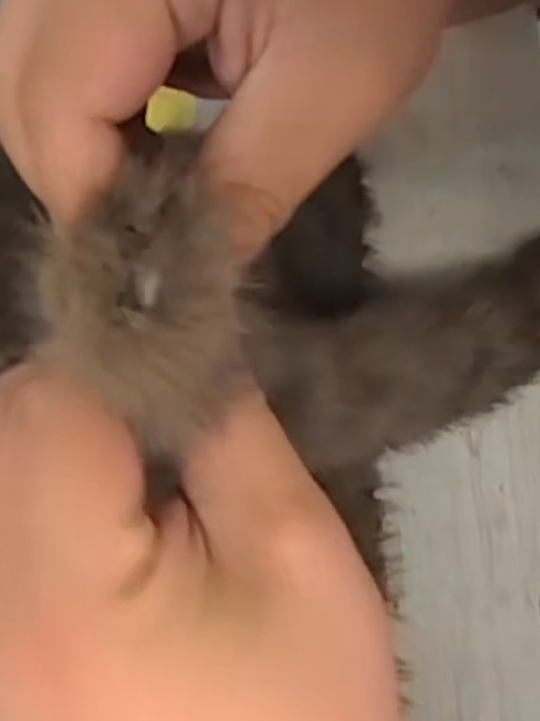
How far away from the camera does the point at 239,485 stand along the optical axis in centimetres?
16.9

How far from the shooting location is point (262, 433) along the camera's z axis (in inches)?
6.95

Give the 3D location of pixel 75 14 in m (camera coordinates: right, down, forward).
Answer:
(-0.035, -0.062, 0.139)

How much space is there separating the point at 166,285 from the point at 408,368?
5.12 inches

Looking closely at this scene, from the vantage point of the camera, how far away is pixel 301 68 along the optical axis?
160 millimetres

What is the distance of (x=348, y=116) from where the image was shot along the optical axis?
0.166 m

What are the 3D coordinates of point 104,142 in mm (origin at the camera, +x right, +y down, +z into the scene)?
(-31, -41, 149)

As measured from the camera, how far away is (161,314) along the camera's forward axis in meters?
0.147

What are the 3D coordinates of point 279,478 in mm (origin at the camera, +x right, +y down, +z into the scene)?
(1, 23, 173)

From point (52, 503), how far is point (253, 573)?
42 millimetres

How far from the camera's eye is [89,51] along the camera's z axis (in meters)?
0.139

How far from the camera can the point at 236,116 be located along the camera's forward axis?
0.540 ft

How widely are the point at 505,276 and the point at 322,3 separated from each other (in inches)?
8.32

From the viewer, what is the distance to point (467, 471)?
14.15 inches

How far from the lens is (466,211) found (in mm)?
391
